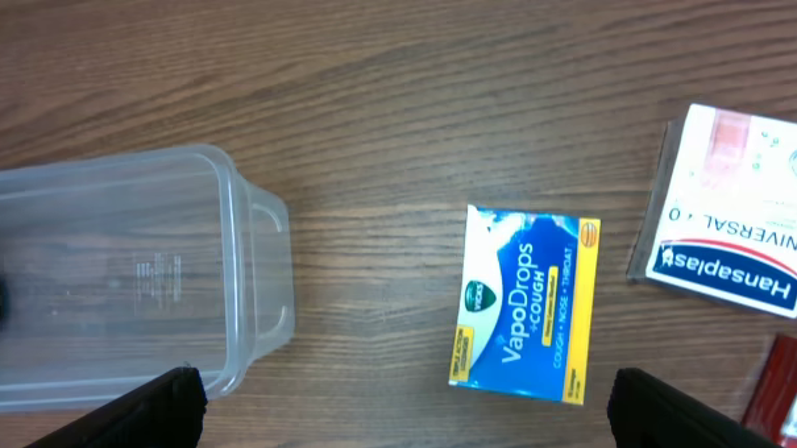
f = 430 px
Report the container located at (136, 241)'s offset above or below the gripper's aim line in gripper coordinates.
Down: 74 mm

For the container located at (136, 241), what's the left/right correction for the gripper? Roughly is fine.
Left: 212 mm

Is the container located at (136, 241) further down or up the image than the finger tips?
Up

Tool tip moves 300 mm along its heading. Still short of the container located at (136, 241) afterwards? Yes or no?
No

